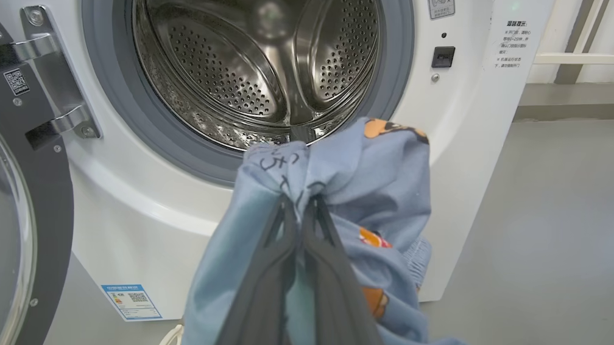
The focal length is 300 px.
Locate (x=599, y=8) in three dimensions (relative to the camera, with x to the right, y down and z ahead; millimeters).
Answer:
(1122, -628, 1052)

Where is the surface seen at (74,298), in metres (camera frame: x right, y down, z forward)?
(-0.457, 0.248, 0.594)

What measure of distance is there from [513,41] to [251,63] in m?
0.476

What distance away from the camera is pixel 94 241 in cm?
40.4

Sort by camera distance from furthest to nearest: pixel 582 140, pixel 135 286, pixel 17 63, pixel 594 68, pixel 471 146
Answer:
1. pixel 594 68
2. pixel 582 140
3. pixel 135 286
4. pixel 471 146
5. pixel 17 63

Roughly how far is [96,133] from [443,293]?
580 mm

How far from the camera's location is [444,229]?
17.19 inches

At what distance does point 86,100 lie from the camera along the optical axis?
0.303 meters

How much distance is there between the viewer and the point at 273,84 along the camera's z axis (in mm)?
646

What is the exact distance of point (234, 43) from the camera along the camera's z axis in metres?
0.593

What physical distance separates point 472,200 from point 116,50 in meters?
0.452

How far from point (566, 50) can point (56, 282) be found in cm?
167.9

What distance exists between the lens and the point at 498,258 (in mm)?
649

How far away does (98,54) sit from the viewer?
276mm

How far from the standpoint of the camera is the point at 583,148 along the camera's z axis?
993 millimetres

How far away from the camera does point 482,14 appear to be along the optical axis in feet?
0.883

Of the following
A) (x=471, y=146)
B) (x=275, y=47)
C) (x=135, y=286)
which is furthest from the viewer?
(x=275, y=47)

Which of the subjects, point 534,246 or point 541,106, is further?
point 541,106

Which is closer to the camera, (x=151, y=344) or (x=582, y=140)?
(x=151, y=344)

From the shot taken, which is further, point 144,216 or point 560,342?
point 560,342

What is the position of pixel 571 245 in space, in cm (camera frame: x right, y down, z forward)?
(59.3, 16.5, 67.0)

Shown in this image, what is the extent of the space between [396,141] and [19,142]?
0.297 metres

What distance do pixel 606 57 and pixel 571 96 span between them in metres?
0.195
